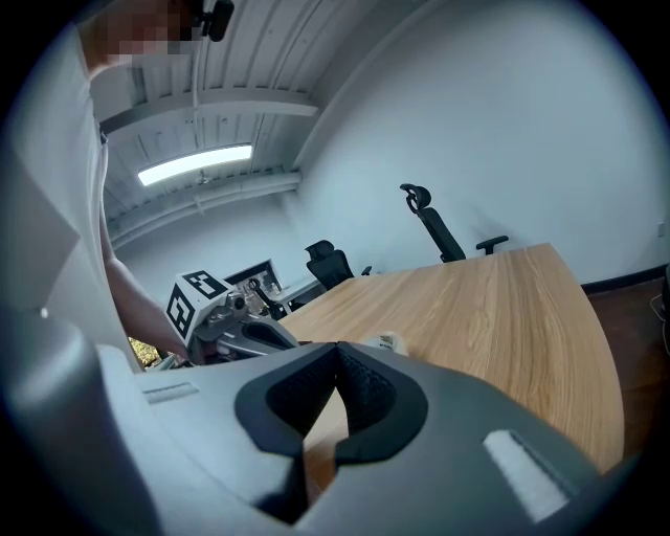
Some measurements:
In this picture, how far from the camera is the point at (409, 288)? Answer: 23.0 in
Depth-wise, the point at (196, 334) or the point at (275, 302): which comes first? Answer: The point at (196, 334)
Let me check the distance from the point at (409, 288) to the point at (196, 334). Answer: 24.9 in
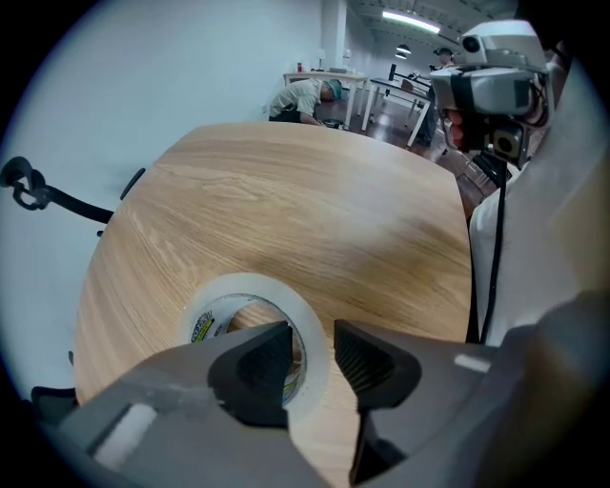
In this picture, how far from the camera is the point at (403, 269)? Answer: 5.4 in
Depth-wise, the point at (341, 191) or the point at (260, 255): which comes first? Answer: The point at (260, 255)
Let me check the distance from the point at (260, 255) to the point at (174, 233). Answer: 5.8 in
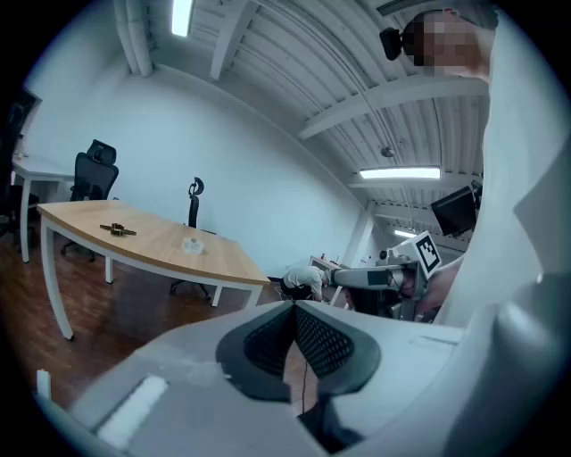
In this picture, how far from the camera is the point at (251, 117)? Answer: 66.4 in
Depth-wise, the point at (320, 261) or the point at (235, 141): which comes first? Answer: The point at (235, 141)
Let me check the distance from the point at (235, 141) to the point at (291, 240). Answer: 76.7 in
